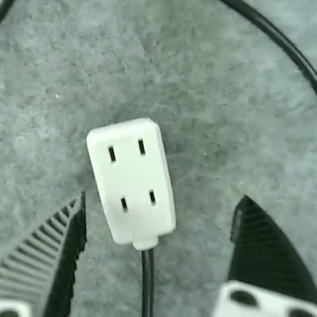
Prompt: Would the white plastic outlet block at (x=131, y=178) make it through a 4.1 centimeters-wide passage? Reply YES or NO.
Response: YES

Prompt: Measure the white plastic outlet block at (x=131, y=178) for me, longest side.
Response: 5.3 centimeters

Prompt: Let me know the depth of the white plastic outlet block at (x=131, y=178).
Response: 12.1 centimeters

